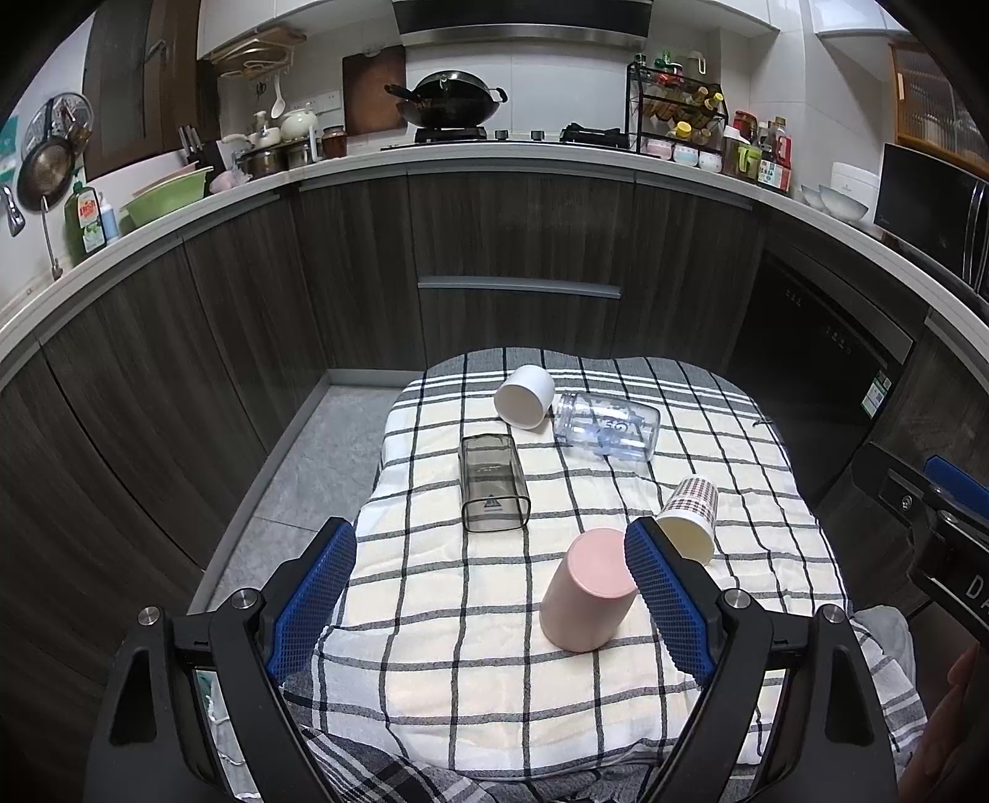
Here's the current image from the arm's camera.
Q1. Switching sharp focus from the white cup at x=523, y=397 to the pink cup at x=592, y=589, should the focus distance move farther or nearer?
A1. nearer

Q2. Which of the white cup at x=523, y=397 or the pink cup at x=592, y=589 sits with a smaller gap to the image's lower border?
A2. the pink cup

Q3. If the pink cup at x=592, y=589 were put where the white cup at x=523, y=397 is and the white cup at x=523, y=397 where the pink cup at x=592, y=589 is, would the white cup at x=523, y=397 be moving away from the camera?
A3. no

